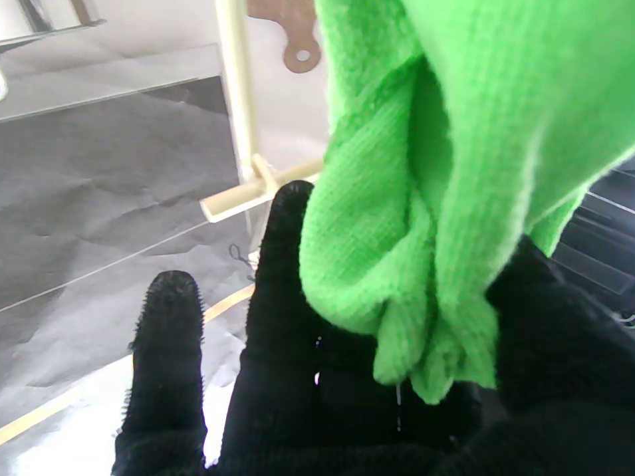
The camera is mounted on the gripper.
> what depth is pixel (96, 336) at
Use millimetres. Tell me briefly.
In camera coordinates, pixel (96, 336) has a depth of 467 millimetres.
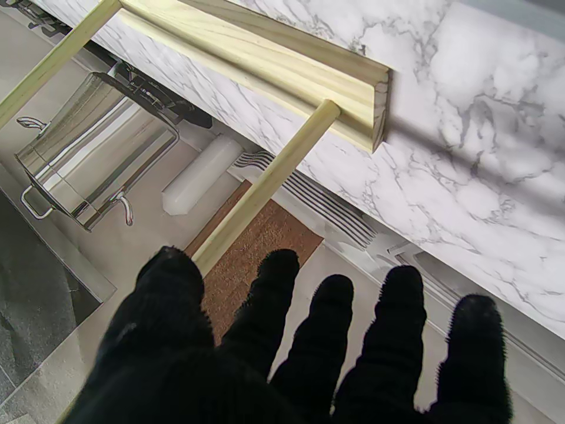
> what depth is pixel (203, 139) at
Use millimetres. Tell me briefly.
In camera coordinates, pixel (203, 139) has a depth of 571 millimetres.
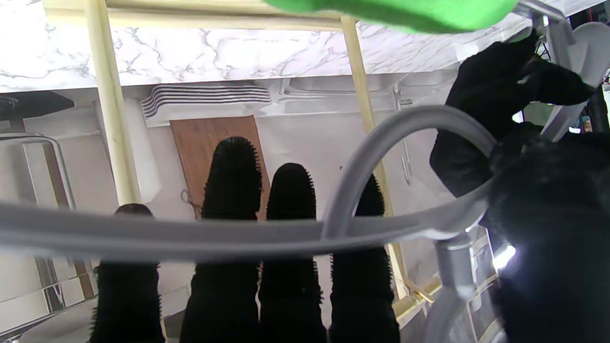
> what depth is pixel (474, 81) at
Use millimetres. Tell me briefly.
In camera coordinates, pixel (474, 81) has a depth of 156 millimetres.
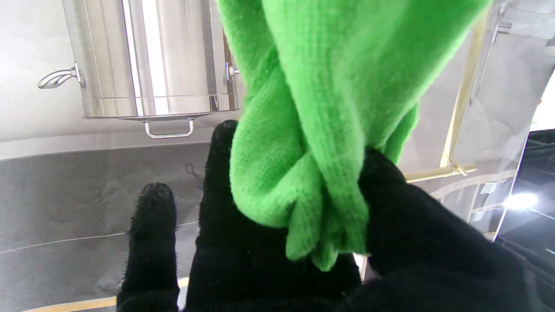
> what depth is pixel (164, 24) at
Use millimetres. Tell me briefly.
In camera coordinates, pixel (164, 24) has a depth of 449 millimetres.
